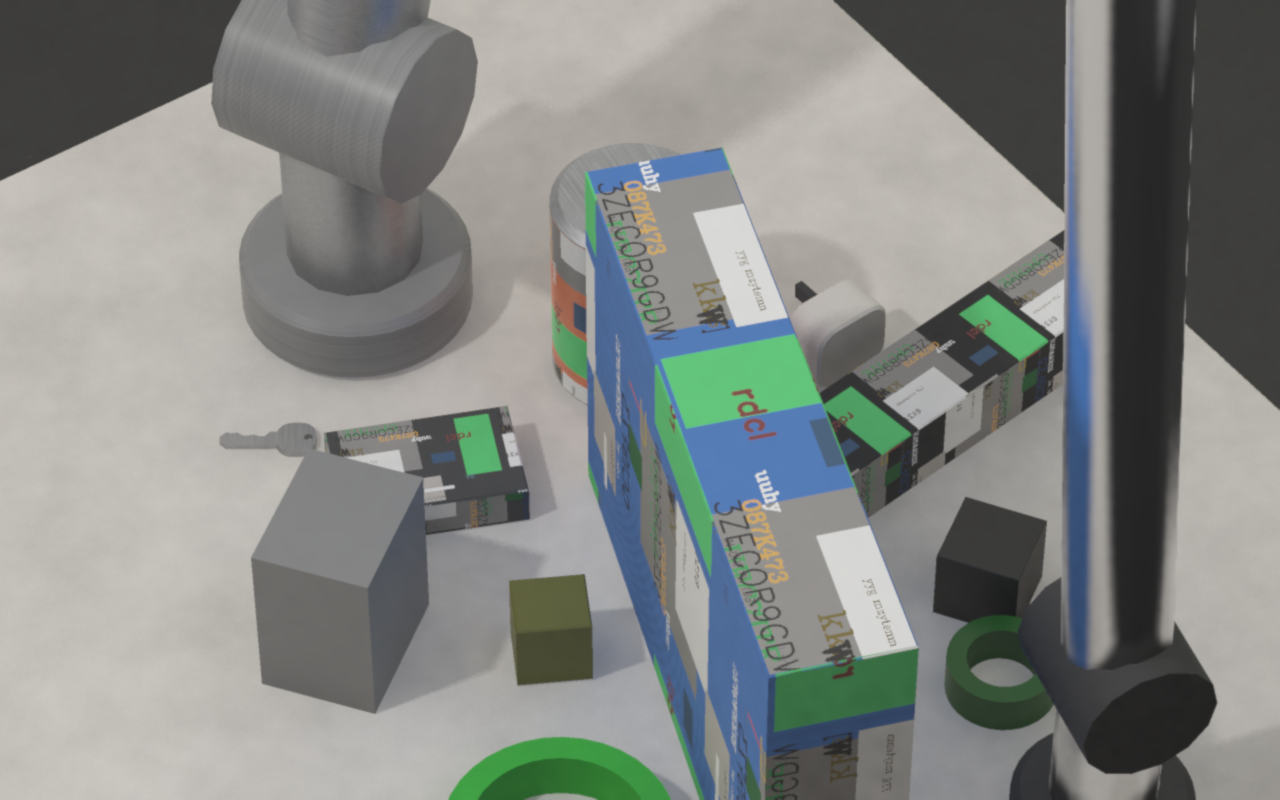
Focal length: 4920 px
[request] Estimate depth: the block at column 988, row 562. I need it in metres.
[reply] approximately 2.15 m
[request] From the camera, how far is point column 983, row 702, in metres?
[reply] approximately 2.13 m
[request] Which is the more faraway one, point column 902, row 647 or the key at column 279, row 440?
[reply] the key at column 279, row 440
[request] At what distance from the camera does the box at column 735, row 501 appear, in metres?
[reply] approximately 1.97 m
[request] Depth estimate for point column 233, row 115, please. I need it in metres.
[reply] approximately 2.20 m
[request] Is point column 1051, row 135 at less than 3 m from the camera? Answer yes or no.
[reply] no
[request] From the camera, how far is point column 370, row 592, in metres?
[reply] approximately 2.09 m
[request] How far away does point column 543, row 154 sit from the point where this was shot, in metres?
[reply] approximately 2.38 m
